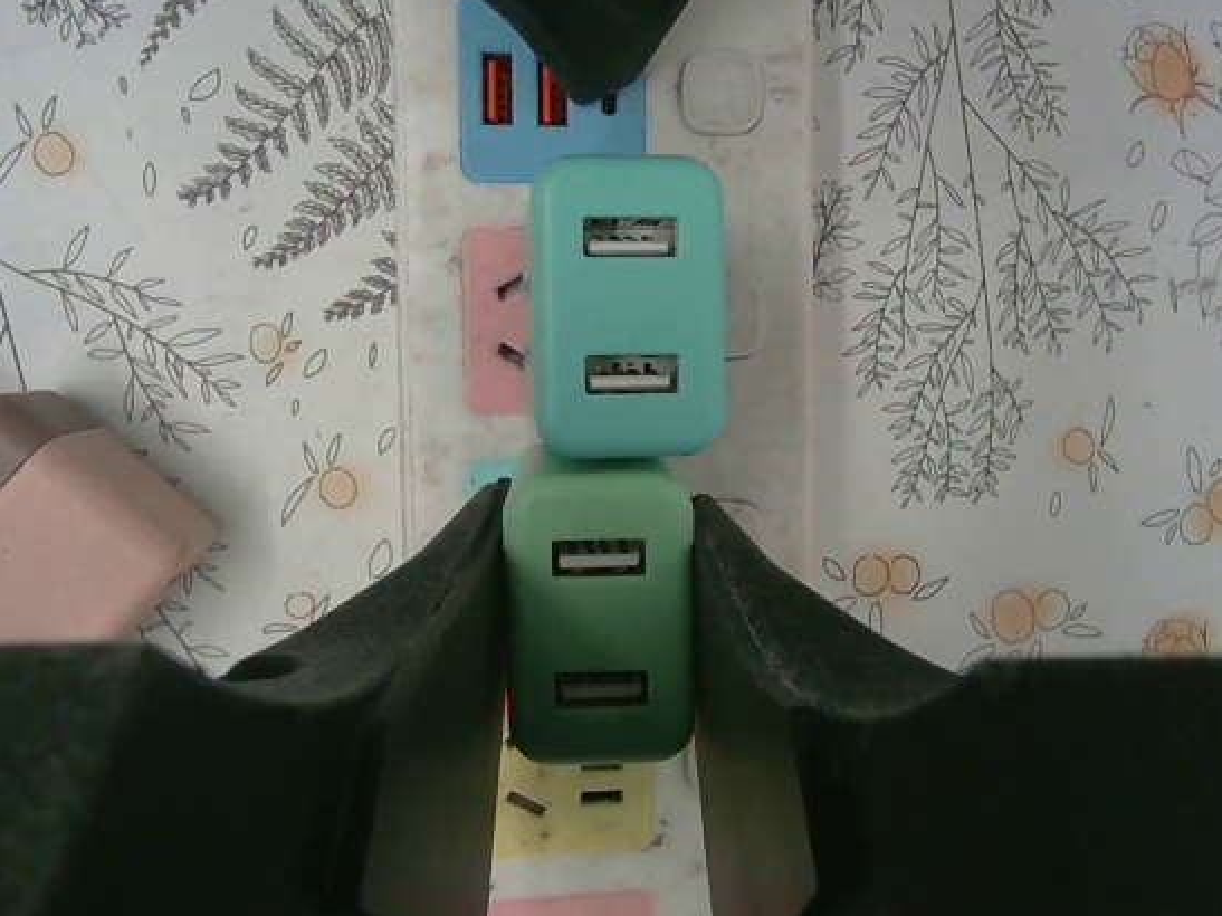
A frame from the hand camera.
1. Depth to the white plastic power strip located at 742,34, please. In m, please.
0.162 metres
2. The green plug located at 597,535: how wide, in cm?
2.5 centimetres
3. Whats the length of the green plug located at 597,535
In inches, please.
1.6 inches
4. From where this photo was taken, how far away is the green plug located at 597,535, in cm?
12.0 centimetres
